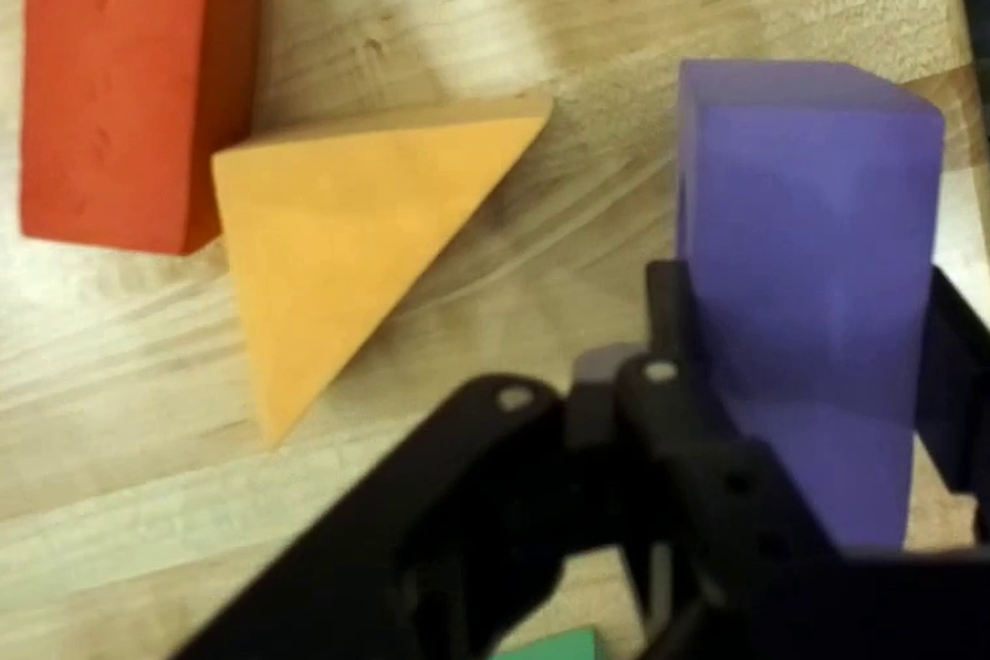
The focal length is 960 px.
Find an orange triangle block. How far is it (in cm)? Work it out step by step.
Location: (350, 195)
Edge pixels: (254, 140), (416, 277)
Size in the image = sqrt((416 - 254)**2 + (277 - 140)**2) = 212 px
Physical size ~ 4.6 cm
Distance = focal length * physical size / size in the image = 960 * 4.6 / 212 = 20.8 cm
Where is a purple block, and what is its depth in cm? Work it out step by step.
Location: (809, 142)
Edge pixels: (699, 302), (925, 307)
Size in the image = sqrt((925 - 699)**2 + (307 - 302)**2) = 226 px
Physical size ~ 3.7 cm
Distance = focal length * physical size / size in the image = 960 * 3.7 / 226 = 15.7 cm
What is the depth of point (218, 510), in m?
0.272
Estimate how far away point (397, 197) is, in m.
0.213
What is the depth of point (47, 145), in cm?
20.3
